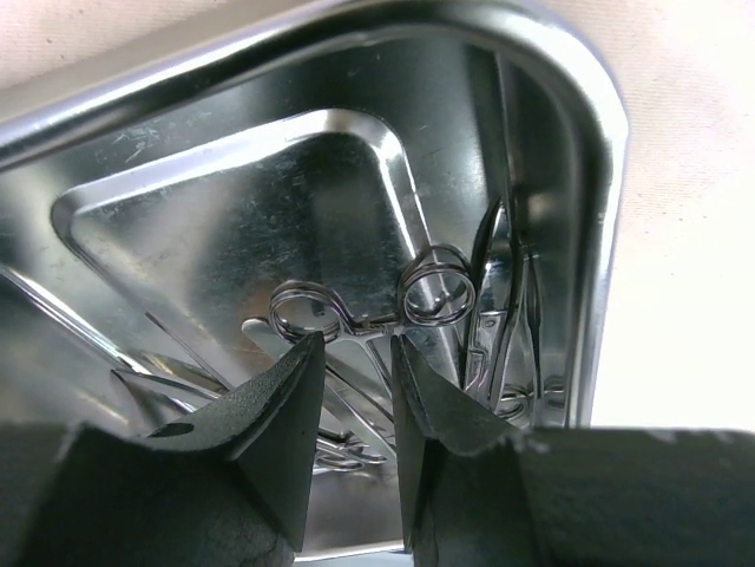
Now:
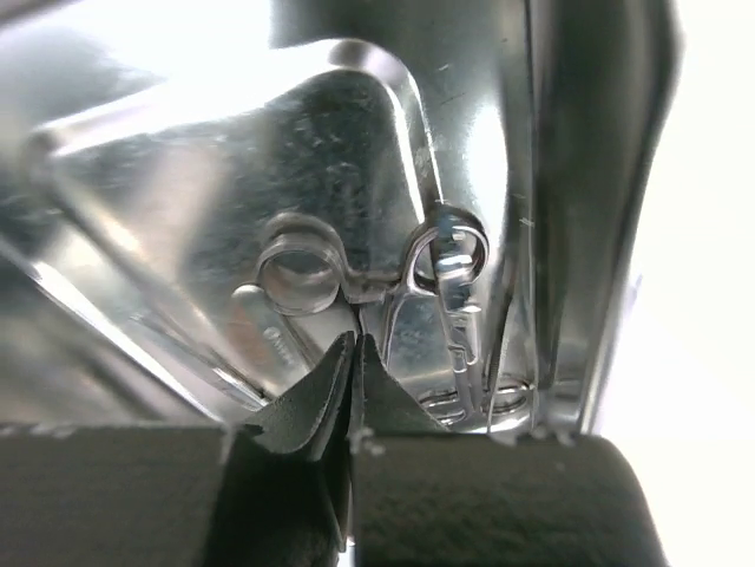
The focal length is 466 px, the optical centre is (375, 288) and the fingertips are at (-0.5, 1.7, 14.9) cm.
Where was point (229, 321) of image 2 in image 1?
[240, 350]
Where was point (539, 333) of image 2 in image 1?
[532, 352]
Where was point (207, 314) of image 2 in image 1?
[219, 344]
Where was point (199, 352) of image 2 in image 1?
[218, 376]
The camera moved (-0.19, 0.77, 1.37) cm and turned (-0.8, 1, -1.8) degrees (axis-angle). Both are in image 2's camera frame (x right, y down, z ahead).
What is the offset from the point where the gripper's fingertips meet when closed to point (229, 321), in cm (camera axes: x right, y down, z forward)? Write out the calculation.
Same point in image 1: (240, 350)
Lens distortion: small
With the camera's turn undone = (240, 350) rotated by (0.8, -1, 1.8) degrees = (230, 339)
Parallax in y = 339 - 321 = 18 px
Pixels from centre = 339 - 288 = 51 px
Depth = (focal length · move down - pixels from centre · move ahead) / parallax = (466 · 0.77 - 51 · 1.37) / 18 = (358.82 - 69.87) / 18 = 288.95 / 18 = 16.1 cm
Right of the camera = (x - centre x) · depth / focal length = (229 - 375) · 16.1 / 466 = -5.0 cm
Down from the camera = (y - centre y) · depth / focal length = (321 - 288) · 16.1 / 466 = 1.1 cm
From the fingertips = (right, down, depth) - fingertips = (-5.0, 1.1, 16.1) - (-0.5, 1.7, 14.9) = (-4.5, -0.6, 1.2) cm
Is that point where the fingertips would close? maybe
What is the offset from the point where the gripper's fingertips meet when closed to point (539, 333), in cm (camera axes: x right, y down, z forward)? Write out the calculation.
Same point in image 1: (532, 352)
Lens distortion: small
With the camera's turn undone = (532, 352) rotated by (0.8, -1, 1.8) degrees = (521, 350)
Parallax in x = 521 - 539 = -18 px
Pixels from centre = 521 - 375 = 146 px
Depth = (focal length · move right - pixels from centre · move ahead) / parallax = (466 · (-0.19) - 146 · 1.37) / (-18) = (-88.54 - 200.02) / (-18) = -288.56 / (-18) = 16.0 cm
Right of the camera = (x - centre x) · depth / focal length = (539 - 375) · 16.0 / 466 = 5.6 cm
Down from the camera = (y - centre y) · depth / focal length = (333 - 288) · 16.0 / 466 = 1.5 cm
From the fingertips = (right, down, depth) - fingertips = (5.6, 1.5, 16.0) - (-0.5, 1.7, 14.9) = (6.1, -0.2, 1.1) cm
Is that point where the fingertips would close? no
